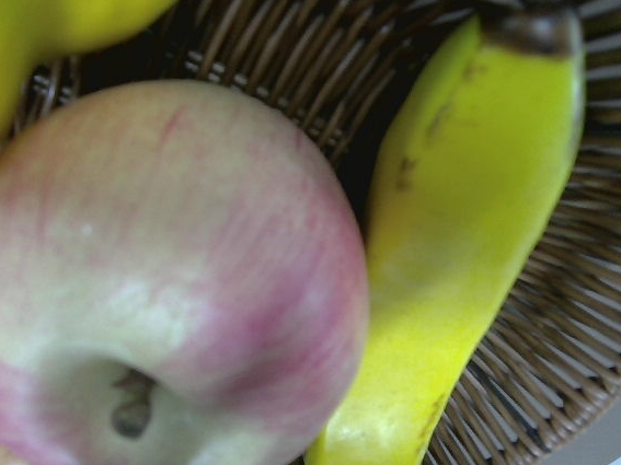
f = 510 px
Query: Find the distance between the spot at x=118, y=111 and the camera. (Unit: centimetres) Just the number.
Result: 8.6
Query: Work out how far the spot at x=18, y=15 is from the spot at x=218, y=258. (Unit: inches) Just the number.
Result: 1.7
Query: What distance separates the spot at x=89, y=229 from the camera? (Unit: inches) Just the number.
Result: 3.0
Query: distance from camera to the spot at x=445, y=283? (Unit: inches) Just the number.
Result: 4.2
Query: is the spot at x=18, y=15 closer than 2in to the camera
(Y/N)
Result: N
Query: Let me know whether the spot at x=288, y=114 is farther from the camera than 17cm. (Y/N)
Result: N
